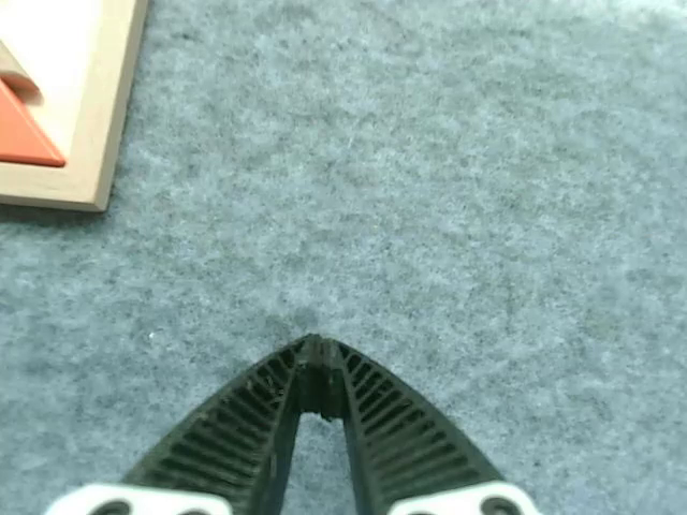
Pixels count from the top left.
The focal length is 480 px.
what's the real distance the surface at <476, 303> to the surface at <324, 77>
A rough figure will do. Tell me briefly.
roughly 89 millimetres
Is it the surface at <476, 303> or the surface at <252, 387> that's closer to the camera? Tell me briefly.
Closer: the surface at <252, 387>
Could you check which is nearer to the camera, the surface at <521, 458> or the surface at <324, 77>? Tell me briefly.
Looks like the surface at <521, 458>.
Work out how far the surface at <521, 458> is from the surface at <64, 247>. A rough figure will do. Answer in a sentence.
They're about 146 millimetres apart.
